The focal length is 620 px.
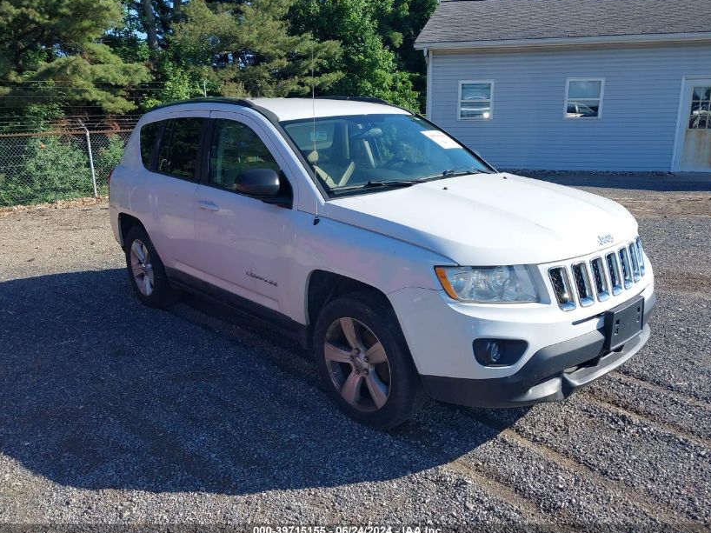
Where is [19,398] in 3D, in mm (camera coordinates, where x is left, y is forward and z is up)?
(2296, 4231, -903)

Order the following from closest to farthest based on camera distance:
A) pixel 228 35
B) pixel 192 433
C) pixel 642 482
1. pixel 642 482
2. pixel 192 433
3. pixel 228 35

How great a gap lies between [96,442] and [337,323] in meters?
1.58

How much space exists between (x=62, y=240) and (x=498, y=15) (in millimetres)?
14078

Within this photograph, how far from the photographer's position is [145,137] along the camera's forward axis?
19.3ft

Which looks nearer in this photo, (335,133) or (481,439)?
(481,439)

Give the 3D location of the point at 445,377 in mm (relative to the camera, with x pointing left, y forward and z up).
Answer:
(-462, 3194, -572)

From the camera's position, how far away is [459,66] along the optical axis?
1710cm

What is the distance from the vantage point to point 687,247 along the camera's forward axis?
26.2 feet

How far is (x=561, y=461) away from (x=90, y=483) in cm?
250

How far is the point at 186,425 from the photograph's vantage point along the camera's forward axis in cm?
382

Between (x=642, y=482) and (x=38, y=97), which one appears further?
(x=38, y=97)

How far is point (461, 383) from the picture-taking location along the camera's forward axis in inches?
125

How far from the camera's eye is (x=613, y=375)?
4.32m

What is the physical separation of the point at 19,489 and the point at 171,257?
98.5 inches

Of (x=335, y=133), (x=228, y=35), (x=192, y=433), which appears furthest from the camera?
(x=228, y=35)

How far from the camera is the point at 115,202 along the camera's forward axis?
6.20 metres

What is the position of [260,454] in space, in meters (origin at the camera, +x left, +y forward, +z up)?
(0.53, 3.47, -1.05)

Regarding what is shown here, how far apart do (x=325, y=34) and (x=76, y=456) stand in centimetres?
2177

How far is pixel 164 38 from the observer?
73.0ft

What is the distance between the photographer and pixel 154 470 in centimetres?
335

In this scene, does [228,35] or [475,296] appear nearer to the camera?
[475,296]

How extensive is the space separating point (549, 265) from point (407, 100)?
22.1 meters
